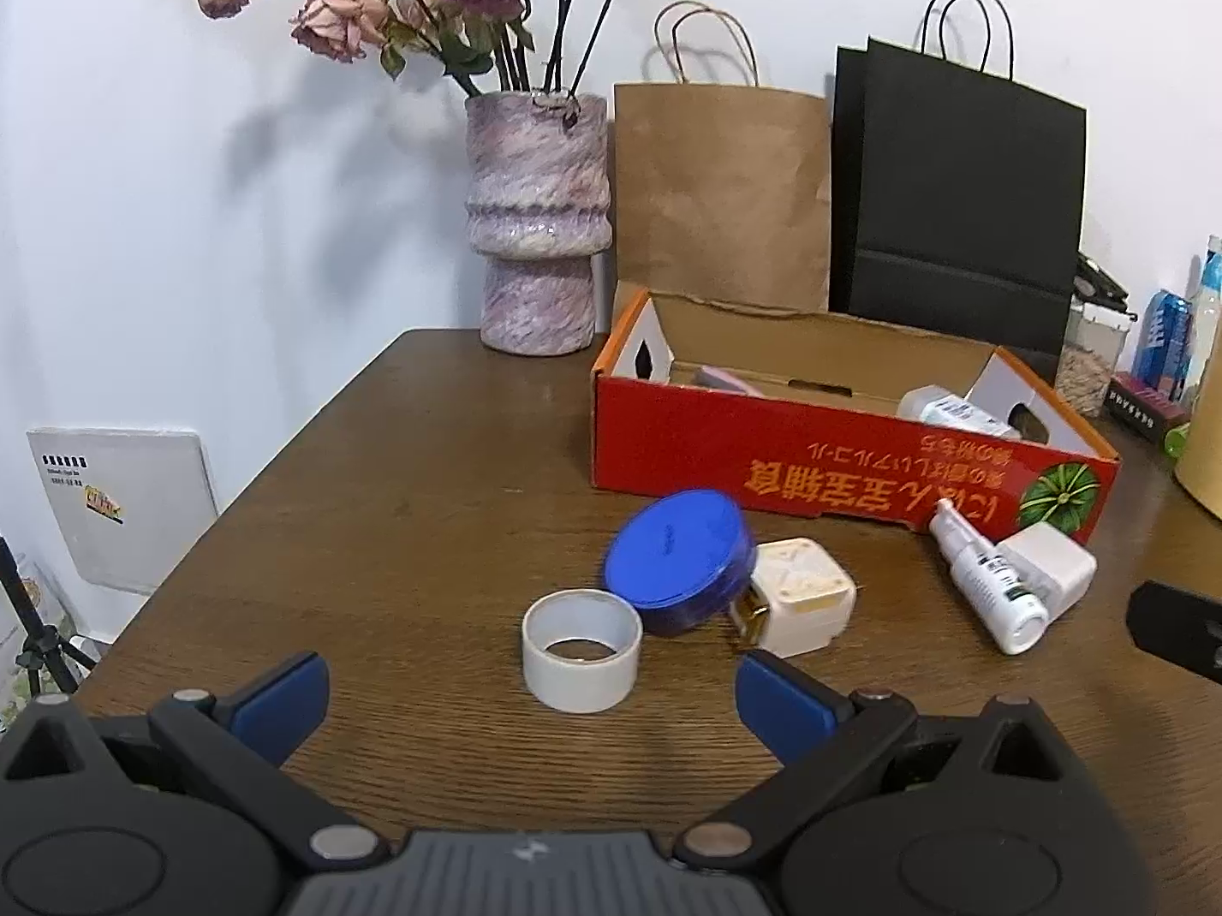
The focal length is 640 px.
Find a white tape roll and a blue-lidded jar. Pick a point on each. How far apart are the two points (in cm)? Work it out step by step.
White tape roll: pixel (581, 613), depth ≈ 25.0 cm
Blue-lidded jar: pixel (682, 559), depth ≈ 24.8 cm
Offset in the image plane ≈ 4.5 cm
Depth offset = 25.0 − 24.8 = 0.2 cm
Total distance = √(offset in the image plane² + depth offset²) = √(4.5² + 0.2²) = 4.5 cm
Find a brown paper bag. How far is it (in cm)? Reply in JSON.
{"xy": [724, 172], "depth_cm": 49.5}
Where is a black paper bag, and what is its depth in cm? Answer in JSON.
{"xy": [957, 169], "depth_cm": 40.9}
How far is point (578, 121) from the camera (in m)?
0.453
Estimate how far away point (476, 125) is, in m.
0.465
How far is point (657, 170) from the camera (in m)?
0.517
